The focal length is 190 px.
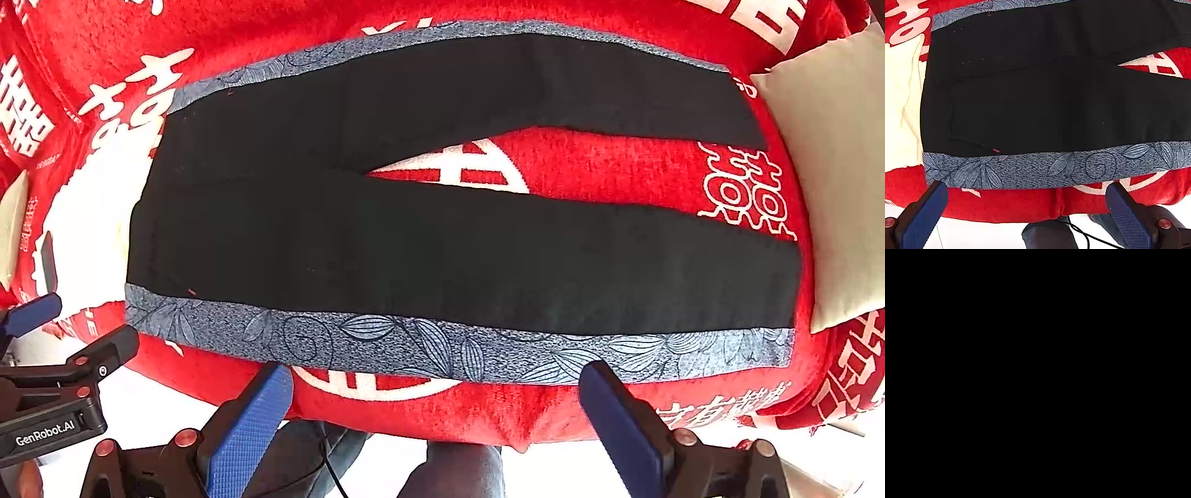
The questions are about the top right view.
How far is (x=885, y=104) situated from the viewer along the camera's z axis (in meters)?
0.306

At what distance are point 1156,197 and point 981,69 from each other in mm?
383

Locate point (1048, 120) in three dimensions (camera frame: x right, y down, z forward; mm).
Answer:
(15, -6, 269)

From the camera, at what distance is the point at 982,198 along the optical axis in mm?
298

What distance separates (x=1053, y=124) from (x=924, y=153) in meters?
0.216

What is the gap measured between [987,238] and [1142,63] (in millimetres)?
1039

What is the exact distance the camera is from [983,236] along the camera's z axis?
87.2cm

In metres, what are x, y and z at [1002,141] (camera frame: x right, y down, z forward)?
(-0.052, 0.024, 0.272)

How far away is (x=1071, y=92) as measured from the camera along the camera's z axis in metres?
0.269

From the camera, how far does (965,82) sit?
0.288 metres

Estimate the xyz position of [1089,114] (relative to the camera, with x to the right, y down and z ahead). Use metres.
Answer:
(0.073, -0.014, 0.260)

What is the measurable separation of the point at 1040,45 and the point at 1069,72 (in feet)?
0.225

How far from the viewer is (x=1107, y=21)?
287mm

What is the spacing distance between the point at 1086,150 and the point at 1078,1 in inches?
10.96

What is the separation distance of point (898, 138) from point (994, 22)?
0.290m

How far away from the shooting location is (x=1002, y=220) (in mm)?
311

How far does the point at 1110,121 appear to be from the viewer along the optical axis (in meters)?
0.255

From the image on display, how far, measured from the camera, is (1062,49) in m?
0.287
